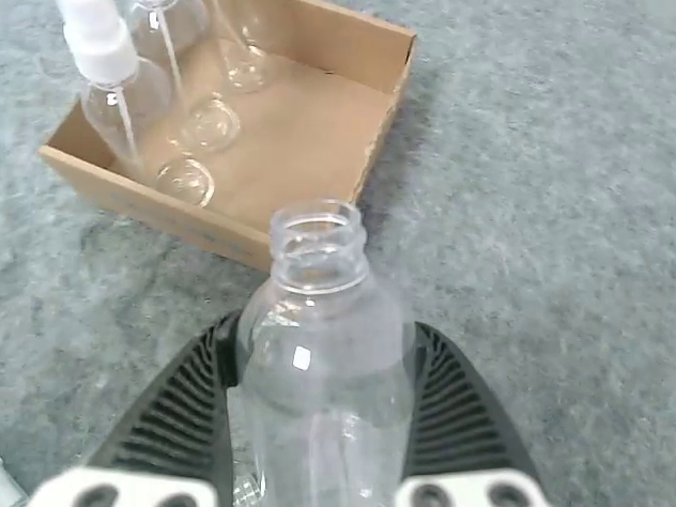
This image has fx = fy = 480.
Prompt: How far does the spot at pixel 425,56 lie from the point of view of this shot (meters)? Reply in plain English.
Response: In this image, the depth of the spot at pixel 425,56 is roughly 0.36 meters.

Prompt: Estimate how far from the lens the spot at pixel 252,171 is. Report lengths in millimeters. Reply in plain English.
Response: The distance from the camera to the spot at pixel 252,171 is 320 millimeters.

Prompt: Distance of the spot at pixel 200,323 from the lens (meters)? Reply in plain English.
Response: The spot at pixel 200,323 appears at a camera distance of 0.28 meters.

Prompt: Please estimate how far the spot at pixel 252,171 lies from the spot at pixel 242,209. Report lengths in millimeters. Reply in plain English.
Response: Taking depth into account, the spot at pixel 252,171 and the spot at pixel 242,209 are 29 millimeters apart.

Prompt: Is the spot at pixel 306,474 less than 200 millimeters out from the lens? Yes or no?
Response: Yes

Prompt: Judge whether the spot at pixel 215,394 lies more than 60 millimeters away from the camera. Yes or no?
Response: Yes

